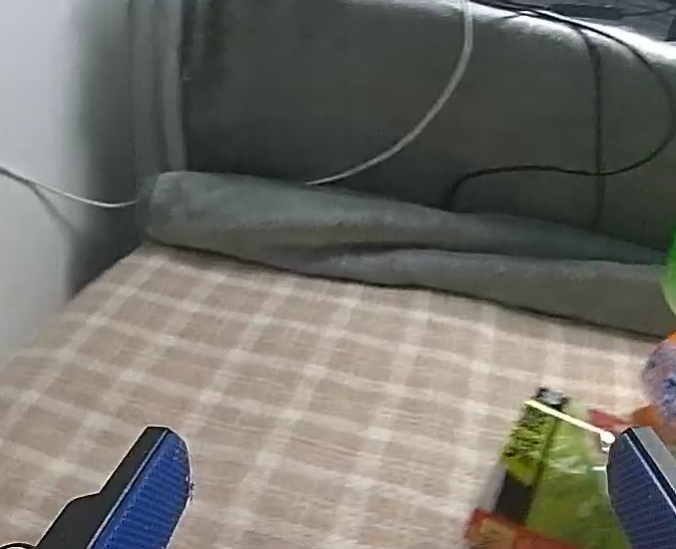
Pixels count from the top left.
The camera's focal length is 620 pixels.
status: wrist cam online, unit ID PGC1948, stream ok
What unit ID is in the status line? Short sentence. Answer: The unit ID is PGC1948.
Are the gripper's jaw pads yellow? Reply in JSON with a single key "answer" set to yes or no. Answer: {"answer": "no"}
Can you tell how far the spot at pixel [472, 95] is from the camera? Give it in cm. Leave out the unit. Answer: 41.9
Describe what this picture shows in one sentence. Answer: A wrist camera view of a beige checked cloth surface with a rolled grey fabric edge and loose cables behind it, some colorful items at the right, and two gripper jaws at the bottom.
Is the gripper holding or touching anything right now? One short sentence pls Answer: The right jaw is at the edge of a green and red packet, but nothing is gripped between the two jaws.
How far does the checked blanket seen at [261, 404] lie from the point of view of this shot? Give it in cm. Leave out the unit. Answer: 33.9
